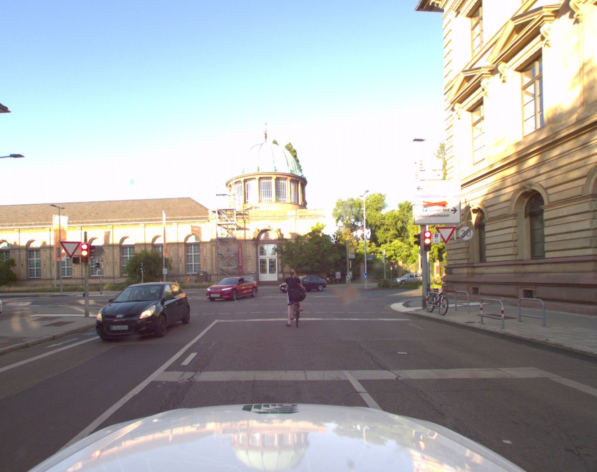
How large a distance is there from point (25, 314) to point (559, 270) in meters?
21.1

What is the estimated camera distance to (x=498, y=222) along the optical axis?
1512 cm

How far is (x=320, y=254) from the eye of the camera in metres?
43.3

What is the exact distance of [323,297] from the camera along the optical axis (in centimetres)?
2291

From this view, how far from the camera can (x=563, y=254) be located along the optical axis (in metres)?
11.9

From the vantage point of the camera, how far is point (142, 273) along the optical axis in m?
41.0

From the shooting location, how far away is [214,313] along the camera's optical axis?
45.3 ft

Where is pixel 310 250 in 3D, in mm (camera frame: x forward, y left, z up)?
(43099, -1211, -1902)

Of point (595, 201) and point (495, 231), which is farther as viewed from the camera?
point (495, 231)

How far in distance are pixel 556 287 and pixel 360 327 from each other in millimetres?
7182

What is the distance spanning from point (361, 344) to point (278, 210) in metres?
43.9

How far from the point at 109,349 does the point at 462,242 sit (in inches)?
642

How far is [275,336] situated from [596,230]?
1014 centimetres

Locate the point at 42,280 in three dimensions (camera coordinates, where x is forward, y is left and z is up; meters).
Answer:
(46.27, 38.50, -6.44)

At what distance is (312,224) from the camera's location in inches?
1919

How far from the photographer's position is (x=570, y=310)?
11.3 m

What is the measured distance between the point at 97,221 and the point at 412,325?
5058cm

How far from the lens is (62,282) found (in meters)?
46.5

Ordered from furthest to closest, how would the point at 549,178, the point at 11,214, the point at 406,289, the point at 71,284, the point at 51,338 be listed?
the point at 11,214 > the point at 71,284 > the point at 406,289 > the point at 549,178 > the point at 51,338

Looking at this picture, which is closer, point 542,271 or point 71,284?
point 542,271

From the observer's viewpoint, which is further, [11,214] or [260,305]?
[11,214]

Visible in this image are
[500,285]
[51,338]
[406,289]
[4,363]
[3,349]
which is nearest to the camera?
[4,363]

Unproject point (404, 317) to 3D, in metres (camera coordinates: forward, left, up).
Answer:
(12.43, -3.79, -2.98)
